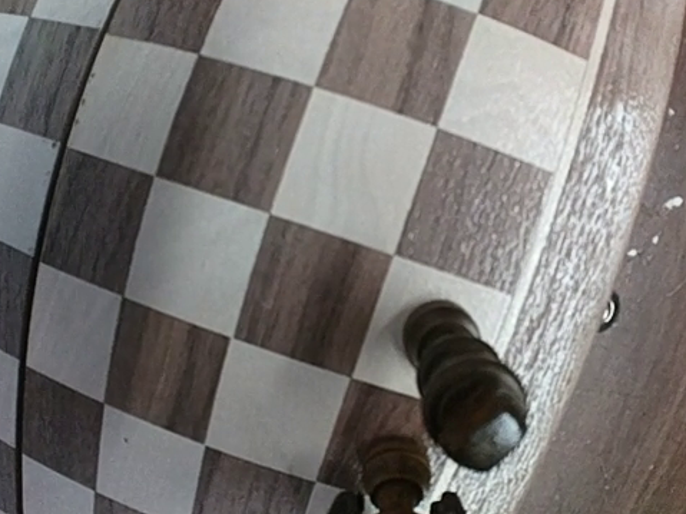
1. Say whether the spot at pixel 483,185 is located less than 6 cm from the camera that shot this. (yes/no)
No
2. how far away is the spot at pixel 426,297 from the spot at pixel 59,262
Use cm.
9.3 cm
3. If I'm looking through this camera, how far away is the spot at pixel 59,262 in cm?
11.2 cm
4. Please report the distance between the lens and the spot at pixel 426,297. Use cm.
10.8 cm
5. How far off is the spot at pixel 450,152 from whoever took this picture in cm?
10.5 cm
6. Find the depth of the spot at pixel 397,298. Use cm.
10.9 cm
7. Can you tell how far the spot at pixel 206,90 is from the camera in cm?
10.6 cm
